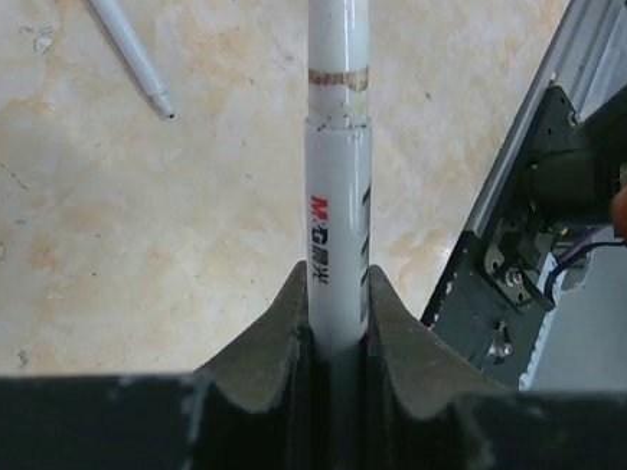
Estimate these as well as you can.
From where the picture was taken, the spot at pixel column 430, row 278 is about 38 cm away.
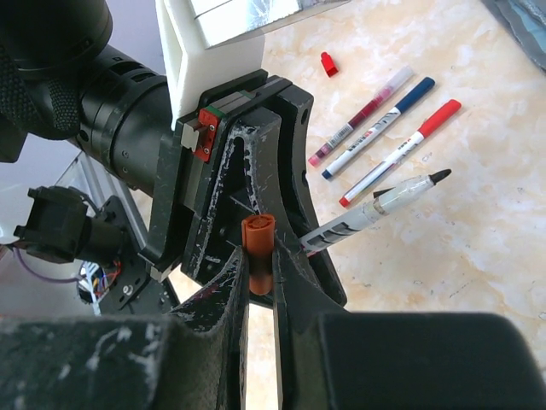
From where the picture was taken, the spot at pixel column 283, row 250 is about 14 cm away.
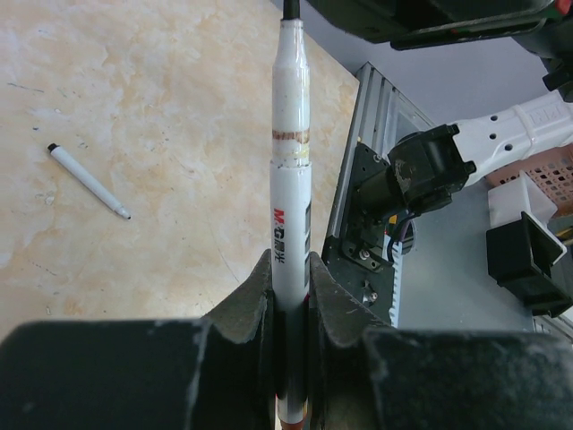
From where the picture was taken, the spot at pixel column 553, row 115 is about 35 cm away.
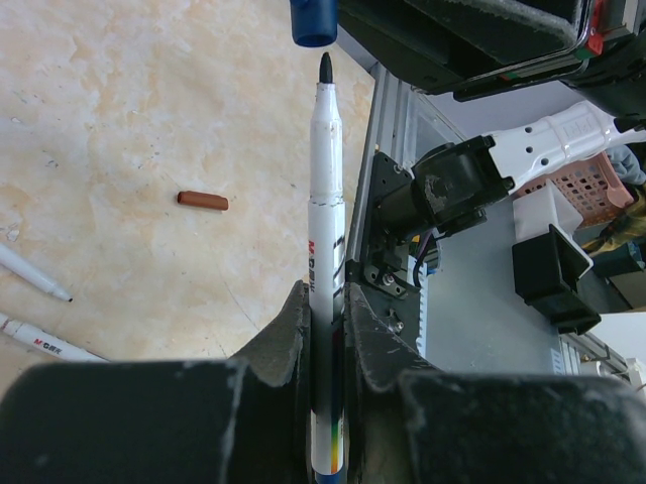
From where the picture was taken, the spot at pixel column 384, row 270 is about 45 cm away.
